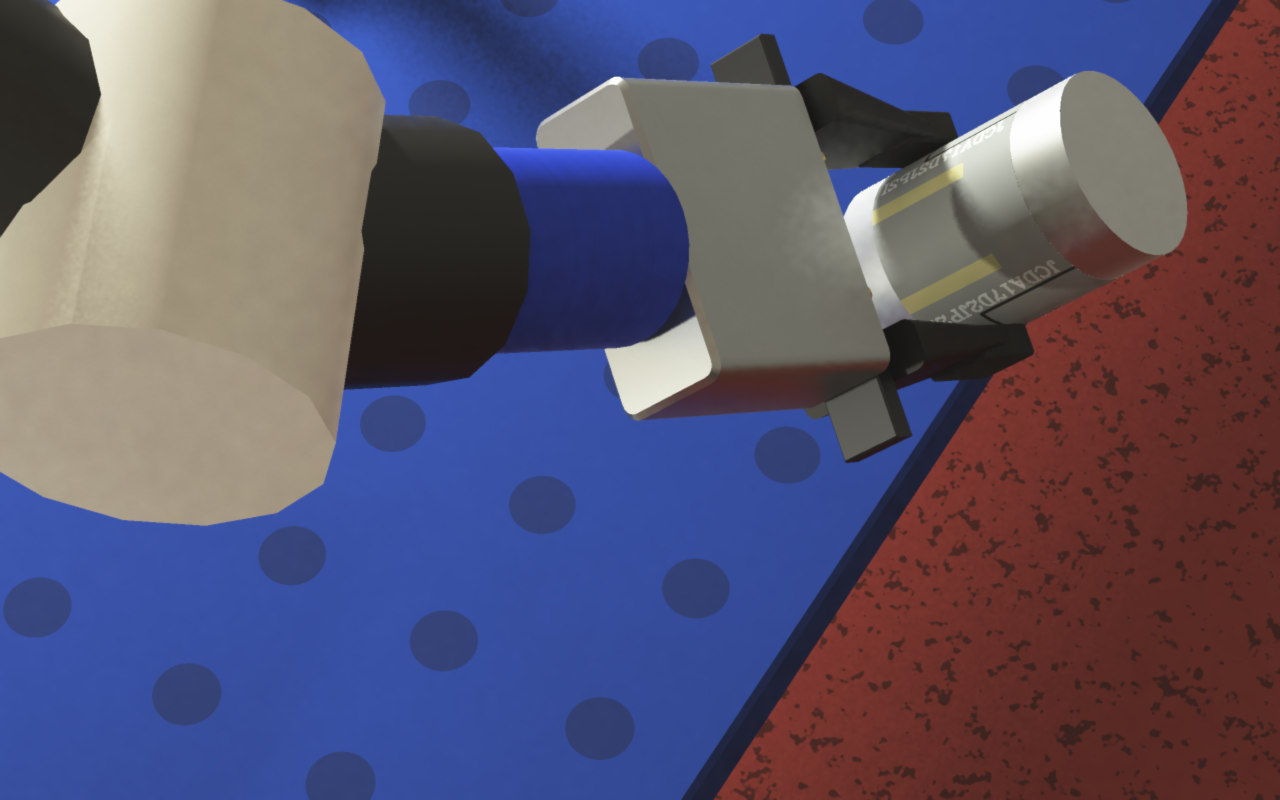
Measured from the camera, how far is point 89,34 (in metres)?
0.620

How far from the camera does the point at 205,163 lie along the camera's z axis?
60.1cm

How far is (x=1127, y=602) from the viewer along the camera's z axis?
193.6 centimetres

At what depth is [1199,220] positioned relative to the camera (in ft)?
6.808

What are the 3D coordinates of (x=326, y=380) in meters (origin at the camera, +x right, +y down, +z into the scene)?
(-0.057, -0.004, 0.607)

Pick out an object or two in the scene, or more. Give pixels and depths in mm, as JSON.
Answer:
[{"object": "bottle", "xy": [1023, 210], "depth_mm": 789}]

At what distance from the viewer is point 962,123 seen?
3.508ft

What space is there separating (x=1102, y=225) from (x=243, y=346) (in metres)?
0.264

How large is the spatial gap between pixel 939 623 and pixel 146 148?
4.472 ft

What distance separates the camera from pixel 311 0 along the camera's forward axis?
43.00 inches

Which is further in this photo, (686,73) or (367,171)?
(686,73)

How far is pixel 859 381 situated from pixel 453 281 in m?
0.143

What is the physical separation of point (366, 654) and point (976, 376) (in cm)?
23.4

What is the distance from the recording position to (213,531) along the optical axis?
38.96 inches

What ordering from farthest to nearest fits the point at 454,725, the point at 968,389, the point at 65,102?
the point at 968,389
the point at 454,725
the point at 65,102

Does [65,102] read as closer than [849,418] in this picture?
Yes

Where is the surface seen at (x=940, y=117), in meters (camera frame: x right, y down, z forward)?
(0.074, -0.069, 0.825)

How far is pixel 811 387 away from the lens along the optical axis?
2.472 ft
